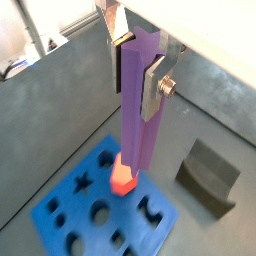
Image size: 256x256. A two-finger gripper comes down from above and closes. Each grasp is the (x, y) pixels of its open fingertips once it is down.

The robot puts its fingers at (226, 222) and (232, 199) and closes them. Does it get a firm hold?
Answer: No

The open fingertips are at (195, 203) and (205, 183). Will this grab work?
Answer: Yes

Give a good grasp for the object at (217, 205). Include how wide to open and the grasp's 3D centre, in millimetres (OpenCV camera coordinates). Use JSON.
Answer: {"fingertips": [[195, 204], [205, 181]], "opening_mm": 55, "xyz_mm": [180, 114, 372]}

